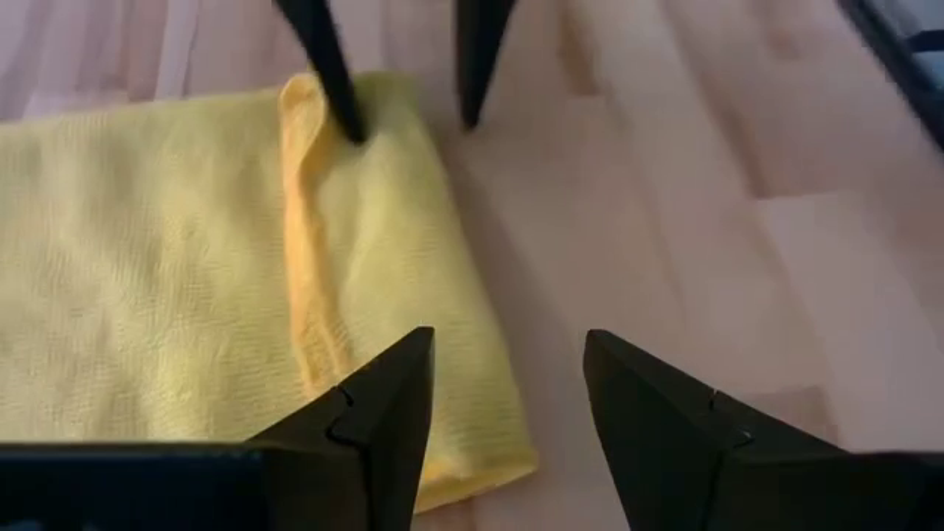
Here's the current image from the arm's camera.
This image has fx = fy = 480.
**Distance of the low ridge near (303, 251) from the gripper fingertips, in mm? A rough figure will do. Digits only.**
81

